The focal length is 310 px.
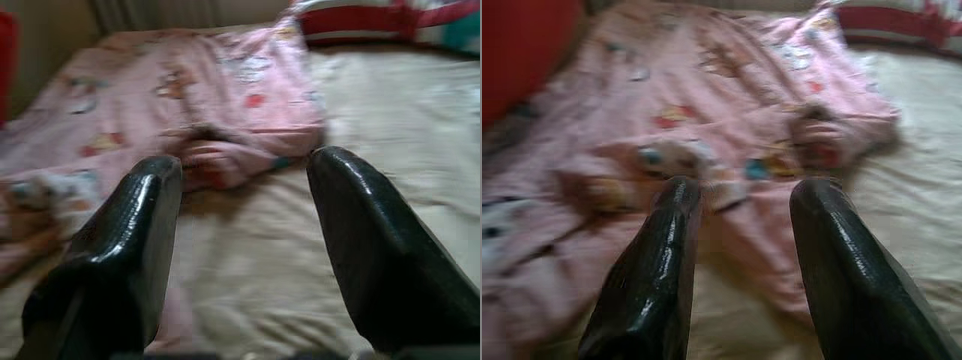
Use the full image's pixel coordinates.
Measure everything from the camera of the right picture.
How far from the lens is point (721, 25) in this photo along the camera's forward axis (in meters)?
1.073

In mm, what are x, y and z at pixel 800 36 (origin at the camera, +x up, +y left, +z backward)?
(478, -257, -997)

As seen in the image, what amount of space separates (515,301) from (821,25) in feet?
3.428

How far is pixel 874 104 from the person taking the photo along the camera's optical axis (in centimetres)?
68.9

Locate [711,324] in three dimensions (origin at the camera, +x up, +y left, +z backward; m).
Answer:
(-0.175, 0.015, -0.362)

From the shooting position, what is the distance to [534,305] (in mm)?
327

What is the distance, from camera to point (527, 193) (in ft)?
1.454

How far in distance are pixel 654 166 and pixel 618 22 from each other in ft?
2.509

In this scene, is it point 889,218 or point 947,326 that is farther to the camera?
point 889,218

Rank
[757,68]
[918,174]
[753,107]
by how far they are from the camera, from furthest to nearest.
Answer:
[757,68]
[753,107]
[918,174]

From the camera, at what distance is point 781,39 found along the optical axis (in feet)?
3.289

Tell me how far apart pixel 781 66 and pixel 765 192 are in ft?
1.634

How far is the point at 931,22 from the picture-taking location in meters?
0.938

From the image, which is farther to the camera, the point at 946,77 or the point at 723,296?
the point at 946,77

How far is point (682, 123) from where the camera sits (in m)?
0.623

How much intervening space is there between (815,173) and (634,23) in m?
0.854

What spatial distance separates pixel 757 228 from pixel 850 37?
3.032 ft

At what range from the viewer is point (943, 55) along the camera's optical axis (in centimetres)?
96.4

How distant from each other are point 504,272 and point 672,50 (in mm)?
740

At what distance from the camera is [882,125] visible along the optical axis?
2.006 ft

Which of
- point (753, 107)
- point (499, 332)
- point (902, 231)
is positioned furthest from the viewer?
point (753, 107)

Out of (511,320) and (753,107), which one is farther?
(753,107)

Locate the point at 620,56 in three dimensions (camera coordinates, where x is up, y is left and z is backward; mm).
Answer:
(330, 274, -801)
